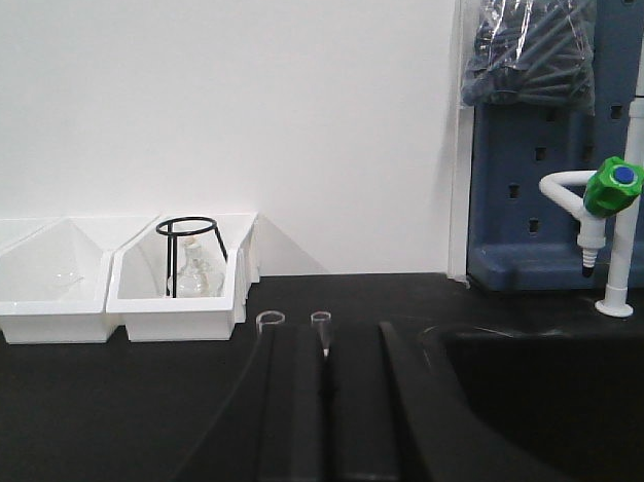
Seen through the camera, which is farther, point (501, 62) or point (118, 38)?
point (118, 38)

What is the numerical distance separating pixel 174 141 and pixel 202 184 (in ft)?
0.255

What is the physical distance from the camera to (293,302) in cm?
74.9

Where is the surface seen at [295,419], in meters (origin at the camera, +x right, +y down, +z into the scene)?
(-0.004, 0.028, 0.081)

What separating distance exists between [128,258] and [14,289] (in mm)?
155

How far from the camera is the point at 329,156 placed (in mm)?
789

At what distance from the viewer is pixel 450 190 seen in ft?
2.630

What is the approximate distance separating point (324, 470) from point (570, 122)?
781 millimetres

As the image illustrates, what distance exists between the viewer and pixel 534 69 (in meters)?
0.657

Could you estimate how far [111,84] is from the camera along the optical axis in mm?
759

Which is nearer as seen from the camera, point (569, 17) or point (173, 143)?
point (569, 17)

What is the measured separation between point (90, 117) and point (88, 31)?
0.124 metres

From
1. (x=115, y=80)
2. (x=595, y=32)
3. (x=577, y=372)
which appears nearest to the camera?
(x=577, y=372)

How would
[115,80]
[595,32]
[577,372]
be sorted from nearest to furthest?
[577,372] < [595,32] < [115,80]

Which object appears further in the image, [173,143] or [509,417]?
[173,143]

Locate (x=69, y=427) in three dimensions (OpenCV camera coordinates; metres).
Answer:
(-0.245, 0.181, 0.506)

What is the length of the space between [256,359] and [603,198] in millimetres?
444

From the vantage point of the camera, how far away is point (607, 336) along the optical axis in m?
0.639

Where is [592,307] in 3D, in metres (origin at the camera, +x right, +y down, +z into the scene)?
(0.365, 0.090, 0.698)

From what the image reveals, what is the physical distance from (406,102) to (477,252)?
253 millimetres

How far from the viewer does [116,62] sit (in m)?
0.748

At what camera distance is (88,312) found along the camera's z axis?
2.031 feet

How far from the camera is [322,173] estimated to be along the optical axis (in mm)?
797
